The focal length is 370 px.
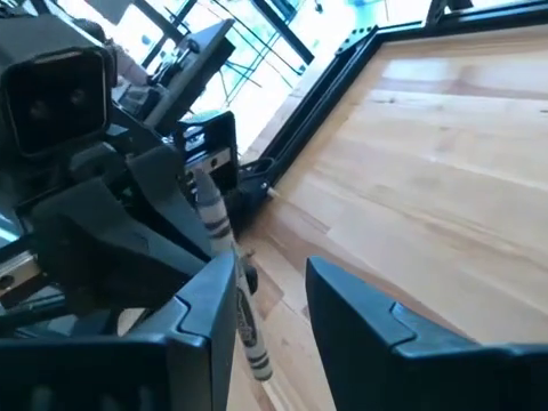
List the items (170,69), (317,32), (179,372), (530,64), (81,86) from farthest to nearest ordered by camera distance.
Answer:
1. (317,32)
2. (170,69)
3. (530,64)
4. (81,86)
5. (179,372)

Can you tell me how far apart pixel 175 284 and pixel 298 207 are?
1.354 feet

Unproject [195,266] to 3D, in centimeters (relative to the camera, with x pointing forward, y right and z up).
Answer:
(13.6, -2.9, -2.3)

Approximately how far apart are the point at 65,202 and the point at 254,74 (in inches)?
135.39

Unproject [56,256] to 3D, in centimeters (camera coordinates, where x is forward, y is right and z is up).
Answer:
(13.8, -8.5, -2.0)

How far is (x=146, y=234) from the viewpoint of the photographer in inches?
5.58

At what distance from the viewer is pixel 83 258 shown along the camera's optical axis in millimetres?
146

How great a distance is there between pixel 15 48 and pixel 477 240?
13.95 inches

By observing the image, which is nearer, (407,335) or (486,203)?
(407,335)

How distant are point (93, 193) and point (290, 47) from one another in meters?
2.783

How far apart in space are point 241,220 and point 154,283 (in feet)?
1.541

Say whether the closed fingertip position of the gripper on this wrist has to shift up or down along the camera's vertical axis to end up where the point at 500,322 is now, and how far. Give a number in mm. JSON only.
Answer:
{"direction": "down", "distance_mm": 69}

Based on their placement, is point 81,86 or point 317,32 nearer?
point 81,86

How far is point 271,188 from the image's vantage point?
608mm

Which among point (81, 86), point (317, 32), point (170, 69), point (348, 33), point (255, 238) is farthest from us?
point (317, 32)

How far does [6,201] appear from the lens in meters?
0.162

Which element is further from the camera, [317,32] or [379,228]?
[317,32]

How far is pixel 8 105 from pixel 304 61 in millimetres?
2837

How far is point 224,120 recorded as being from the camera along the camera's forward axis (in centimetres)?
21.6

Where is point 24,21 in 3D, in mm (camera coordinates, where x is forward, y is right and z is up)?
(145, -104, 76)

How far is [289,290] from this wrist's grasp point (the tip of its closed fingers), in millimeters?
364

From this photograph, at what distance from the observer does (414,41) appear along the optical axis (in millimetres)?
567

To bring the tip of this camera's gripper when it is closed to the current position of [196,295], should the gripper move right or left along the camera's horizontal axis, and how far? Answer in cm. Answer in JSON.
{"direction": "left", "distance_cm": 1.8}

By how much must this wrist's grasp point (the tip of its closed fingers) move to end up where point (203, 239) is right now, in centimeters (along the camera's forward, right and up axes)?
(3.7, -3.0, 0.5)

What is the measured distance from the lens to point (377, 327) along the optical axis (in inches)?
2.63

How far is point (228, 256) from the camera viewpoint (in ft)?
0.332

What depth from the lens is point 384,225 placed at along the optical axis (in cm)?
41.7
